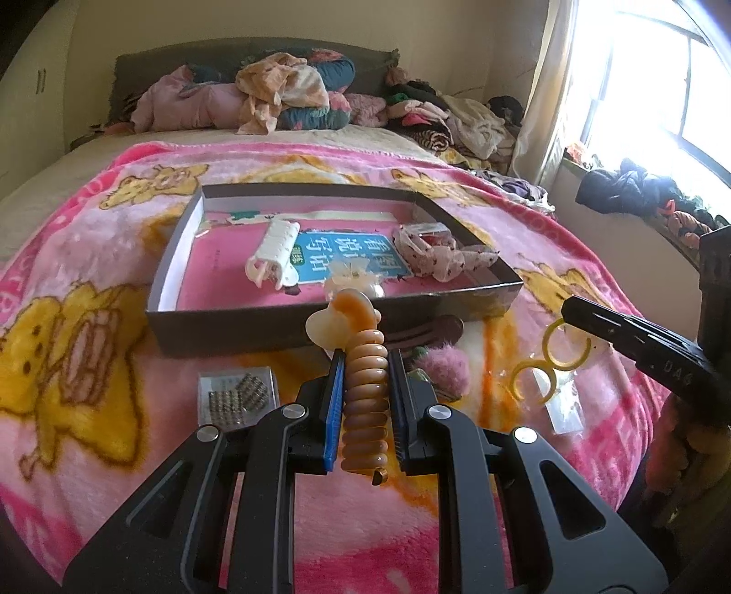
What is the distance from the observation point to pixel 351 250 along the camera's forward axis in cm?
28.1

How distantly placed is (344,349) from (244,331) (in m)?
0.072

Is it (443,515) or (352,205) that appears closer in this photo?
(443,515)

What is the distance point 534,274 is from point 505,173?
5.414ft

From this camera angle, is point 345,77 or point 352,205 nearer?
point 352,205

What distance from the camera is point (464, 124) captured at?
1477 millimetres

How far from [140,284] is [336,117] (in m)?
1.163

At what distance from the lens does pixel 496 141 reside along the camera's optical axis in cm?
145.4

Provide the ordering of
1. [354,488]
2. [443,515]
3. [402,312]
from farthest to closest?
[402,312]
[354,488]
[443,515]

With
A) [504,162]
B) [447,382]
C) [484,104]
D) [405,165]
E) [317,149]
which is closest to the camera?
[447,382]

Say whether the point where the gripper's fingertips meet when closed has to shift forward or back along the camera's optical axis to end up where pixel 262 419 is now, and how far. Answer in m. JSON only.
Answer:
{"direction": "back", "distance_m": 0.058}

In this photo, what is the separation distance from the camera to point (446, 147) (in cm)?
147.9

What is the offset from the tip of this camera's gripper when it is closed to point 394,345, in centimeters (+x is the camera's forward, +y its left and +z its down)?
(5.7, -2.0, 0.2)

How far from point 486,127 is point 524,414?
1.819 metres

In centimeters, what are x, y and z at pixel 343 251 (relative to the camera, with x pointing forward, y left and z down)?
(27.6, 2.1, -3.8)

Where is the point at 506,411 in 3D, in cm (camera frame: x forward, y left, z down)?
(17.4, -10.4, 8.8)

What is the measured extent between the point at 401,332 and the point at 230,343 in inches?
4.56

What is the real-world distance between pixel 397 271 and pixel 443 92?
240.3 cm

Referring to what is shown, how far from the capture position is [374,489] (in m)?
0.121

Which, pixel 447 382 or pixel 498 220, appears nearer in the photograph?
pixel 447 382

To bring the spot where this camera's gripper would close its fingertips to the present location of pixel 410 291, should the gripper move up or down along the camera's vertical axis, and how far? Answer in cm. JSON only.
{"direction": "up", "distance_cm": 3.4}

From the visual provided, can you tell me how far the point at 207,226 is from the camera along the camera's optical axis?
276mm

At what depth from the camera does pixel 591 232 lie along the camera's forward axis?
1.227m

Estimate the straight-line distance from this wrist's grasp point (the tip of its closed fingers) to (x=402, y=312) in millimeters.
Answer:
66

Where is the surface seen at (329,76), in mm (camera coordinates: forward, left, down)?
(1045, 169, -1013)

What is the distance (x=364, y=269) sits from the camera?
0.213 m

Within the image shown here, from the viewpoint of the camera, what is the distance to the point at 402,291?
0.812 ft
